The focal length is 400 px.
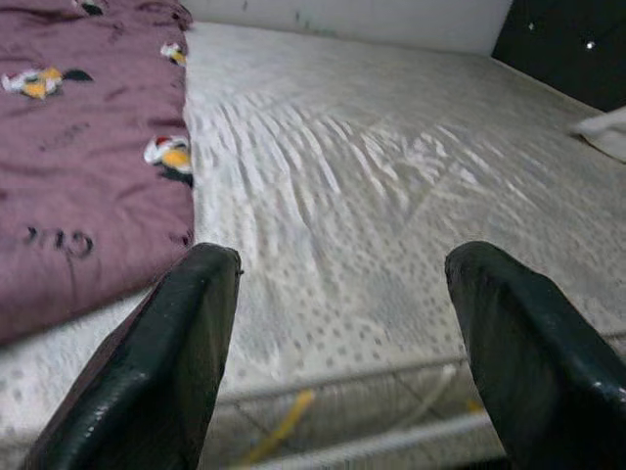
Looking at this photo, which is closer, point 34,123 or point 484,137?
point 34,123

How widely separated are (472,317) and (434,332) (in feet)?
1.142

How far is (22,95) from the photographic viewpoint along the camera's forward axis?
0.656 metres

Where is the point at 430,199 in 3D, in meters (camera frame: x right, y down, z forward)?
(0.186, -0.052, 0.635)

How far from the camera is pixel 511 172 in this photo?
0.771 metres

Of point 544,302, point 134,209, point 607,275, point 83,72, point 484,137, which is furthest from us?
point 484,137

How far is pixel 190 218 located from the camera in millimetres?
478

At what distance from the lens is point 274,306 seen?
406 millimetres

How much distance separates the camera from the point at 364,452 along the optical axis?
373 millimetres

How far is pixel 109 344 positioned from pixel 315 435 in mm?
330

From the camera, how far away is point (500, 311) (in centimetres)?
7.5

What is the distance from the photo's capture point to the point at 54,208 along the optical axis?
39.6 cm

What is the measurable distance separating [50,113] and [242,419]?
56.9 centimetres

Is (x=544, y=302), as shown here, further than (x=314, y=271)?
No

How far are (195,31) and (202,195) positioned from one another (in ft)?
2.885

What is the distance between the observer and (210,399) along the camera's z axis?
0.263ft

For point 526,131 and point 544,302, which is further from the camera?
point 526,131

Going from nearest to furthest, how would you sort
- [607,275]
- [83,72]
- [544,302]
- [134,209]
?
1. [544,302]
2. [134,209]
3. [607,275]
4. [83,72]

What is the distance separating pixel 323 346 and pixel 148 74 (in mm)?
682

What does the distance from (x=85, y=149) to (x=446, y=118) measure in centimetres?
77.3

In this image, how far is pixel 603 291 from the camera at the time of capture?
20.54 inches

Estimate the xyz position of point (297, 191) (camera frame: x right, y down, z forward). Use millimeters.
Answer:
(-24, -59, 588)

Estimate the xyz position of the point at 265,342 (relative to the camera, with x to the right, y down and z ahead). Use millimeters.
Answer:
(-45, 102, 371)
